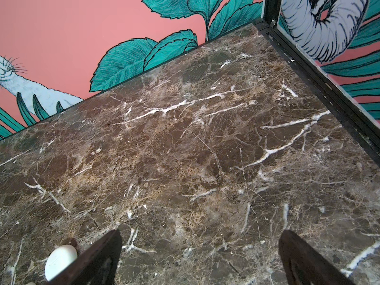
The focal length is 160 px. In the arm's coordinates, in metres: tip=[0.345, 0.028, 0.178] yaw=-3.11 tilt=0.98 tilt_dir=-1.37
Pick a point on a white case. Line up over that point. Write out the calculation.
White case: at (60, 258)
Where the gripper would land: (224, 238)
Error right in the picture ≈ -0.270 m
Error up in the picture ≈ -0.025 m
Picture right, in the arm's axes = (cos(yaw), sin(yaw)) = (cos(-3.11), sin(-3.11)) = (-1.000, -0.032)
Picture up, in the arm's axes = (-sin(yaw), cos(yaw)) = (0.032, -1.000)
Move = error right × picture right + error up × picture up = -0.270 × (-1.000, -0.032) + (-0.025) × (0.032, -1.000) = (0.269, 0.034) m
Goal = tip + move = (0.345, 0.028) + (0.269, 0.034) = (0.614, 0.062) m
Distance to move = √(0.269² + 0.034²) = 0.271 m
Lined up to begin with (within 0.02 m)? 0.271 ≥ 0.02, so no
